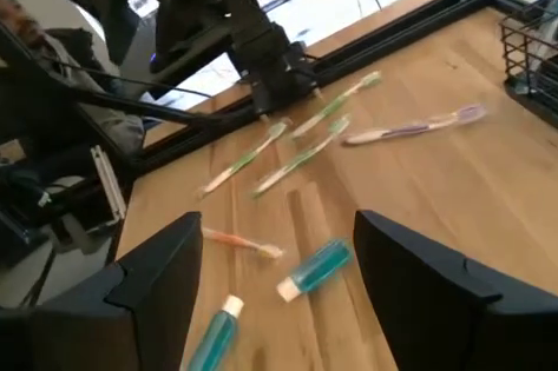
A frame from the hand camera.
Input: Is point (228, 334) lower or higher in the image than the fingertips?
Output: Lower
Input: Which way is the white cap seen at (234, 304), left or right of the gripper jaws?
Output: Left
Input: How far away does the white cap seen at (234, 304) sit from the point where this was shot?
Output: 44.1 cm
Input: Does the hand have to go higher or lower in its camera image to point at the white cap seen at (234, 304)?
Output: Down
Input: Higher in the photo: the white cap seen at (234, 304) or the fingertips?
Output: The fingertips
